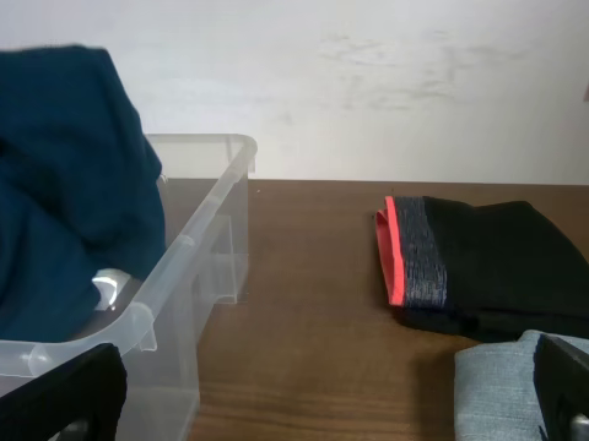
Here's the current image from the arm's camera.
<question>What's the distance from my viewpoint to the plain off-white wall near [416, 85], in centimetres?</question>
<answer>Depth: 54.7 centimetres.</answer>
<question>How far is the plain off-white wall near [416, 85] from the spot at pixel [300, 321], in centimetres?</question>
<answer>It's about 37.7 centimetres.</answer>
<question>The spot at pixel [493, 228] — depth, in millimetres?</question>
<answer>The depth is 429 millimetres.</answer>
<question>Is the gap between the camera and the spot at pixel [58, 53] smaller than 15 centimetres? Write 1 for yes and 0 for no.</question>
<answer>0</answer>
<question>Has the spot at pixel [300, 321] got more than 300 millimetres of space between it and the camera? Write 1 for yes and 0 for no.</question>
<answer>1</answer>
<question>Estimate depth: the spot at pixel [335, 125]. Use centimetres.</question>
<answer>58.9 centimetres from the camera.</answer>
